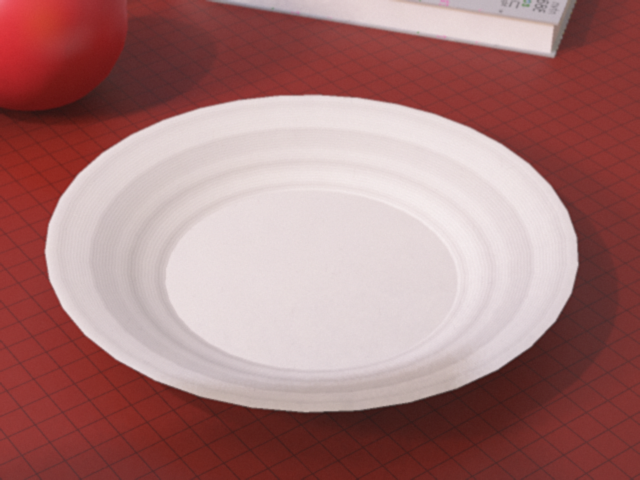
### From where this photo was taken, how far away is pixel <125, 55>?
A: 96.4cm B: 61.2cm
B: 61.2cm

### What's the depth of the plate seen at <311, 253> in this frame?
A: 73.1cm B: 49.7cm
B: 49.7cm

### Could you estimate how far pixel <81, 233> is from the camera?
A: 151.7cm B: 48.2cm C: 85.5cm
B: 48.2cm

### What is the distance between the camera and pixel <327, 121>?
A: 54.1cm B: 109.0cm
A: 54.1cm

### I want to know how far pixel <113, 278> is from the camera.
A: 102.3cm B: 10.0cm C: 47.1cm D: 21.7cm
C: 47.1cm

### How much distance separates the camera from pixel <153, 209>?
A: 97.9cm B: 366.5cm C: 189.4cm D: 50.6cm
D: 50.6cm

